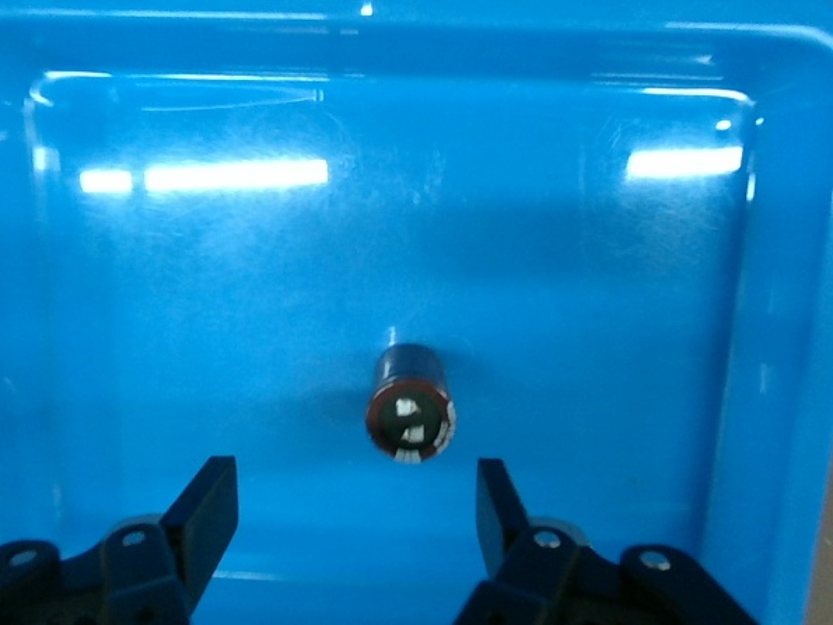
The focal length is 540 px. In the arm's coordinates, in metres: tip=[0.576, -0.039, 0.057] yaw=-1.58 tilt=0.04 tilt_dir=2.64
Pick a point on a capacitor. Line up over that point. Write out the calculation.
Capacitor: at (409, 407)
Spot straight below the gripper: (368, 423)
Error right in the image ≈ 0.017 m
Error up in the image ≈ 0.023 m
Image right, in the arm's axes = (cos(yaw), sin(yaw)) = (cos(-1.58), sin(-1.58)) = (-0.009, -1.000)
Image up, in the arm's axes = (-sin(yaw), cos(yaw)) = (1.000, -0.009)
Move = error right · image right + error up · image up = 0.017 · (-0.009, -1.000) + 0.023 · (1.000, -0.009) = (0.023, -0.017) m
Target = tip + move = (0.576, -0.039) + (0.023, -0.017) = (0.599, -0.056) m
Length of the move = √(0.023² + (-0.017)²) = 0.029 m
Lined up before the move (within 0.02 m)? 0.029 ≥ 0.02, so no
